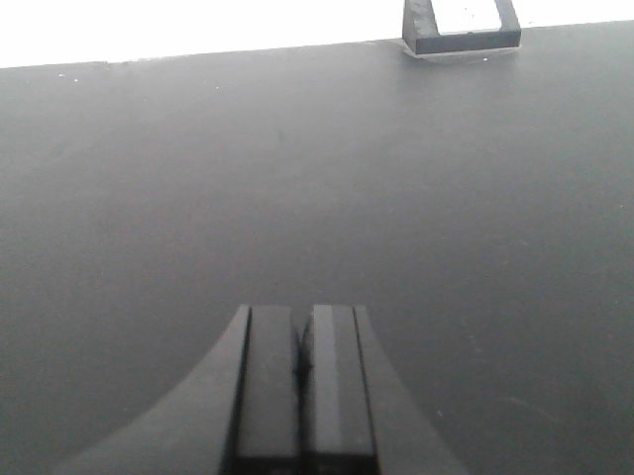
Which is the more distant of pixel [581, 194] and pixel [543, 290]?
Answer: pixel [581, 194]
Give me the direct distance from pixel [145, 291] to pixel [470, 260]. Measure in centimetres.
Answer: 21.6
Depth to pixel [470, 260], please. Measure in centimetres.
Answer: 32.8
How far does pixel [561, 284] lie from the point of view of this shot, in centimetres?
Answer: 30.3
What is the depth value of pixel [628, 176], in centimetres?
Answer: 40.3
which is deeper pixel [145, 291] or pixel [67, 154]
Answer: pixel [67, 154]
